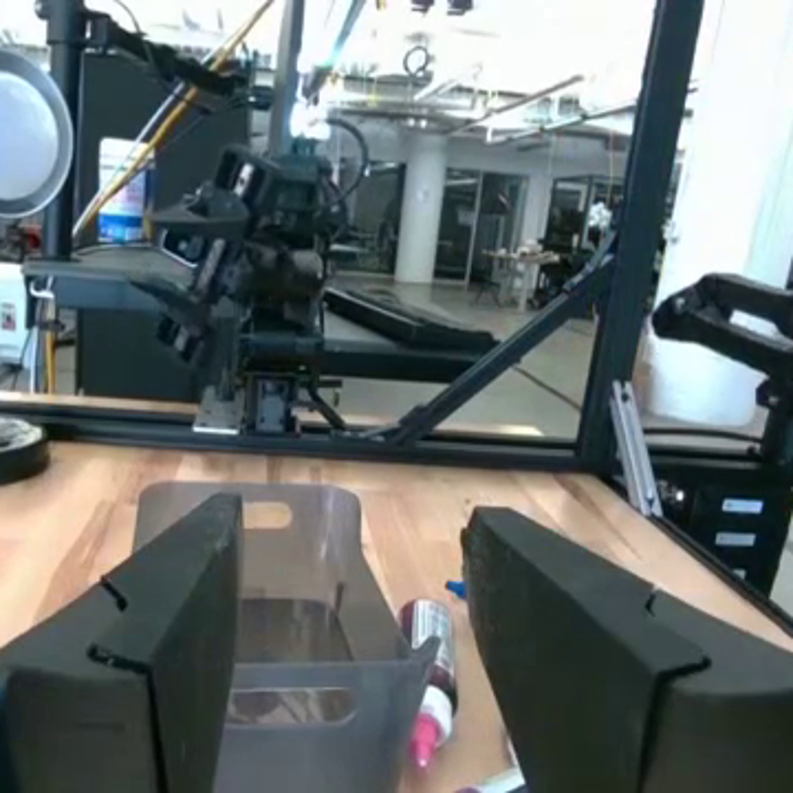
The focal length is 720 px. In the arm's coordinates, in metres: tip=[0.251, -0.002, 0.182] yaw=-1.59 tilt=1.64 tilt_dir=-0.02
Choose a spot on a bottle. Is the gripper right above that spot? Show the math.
Bottle: at (424, 613)
Where the gripper would land: below the picture
Offset right in the picture ≈ 0.064 m
Offset up in the picture ≈ 0.205 m
Picture right, in the arm's axes = (cos(yaw), sin(yaw)) = (cos(-1.59), sin(-1.59)) = (-0.019, -1.000)
Picture up, in the arm's axes = (-sin(yaw), cos(yaw)) = (1.000, -0.019)
Move = offset right × picture right + offset up × picture up = 0.064 × (-0.019, -1.000) + 0.205 × (1.000, -0.019) = (0.204, -0.068) m
Goal = tip + move = (0.251, -0.002) + (0.204, -0.068) = (0.455, -0.070) m
Distance to move = √(0.204² + (-0.068)²) = 0.215 m
Lined up (within 0.02 m)? 0.215 ≥ 0.02, so no
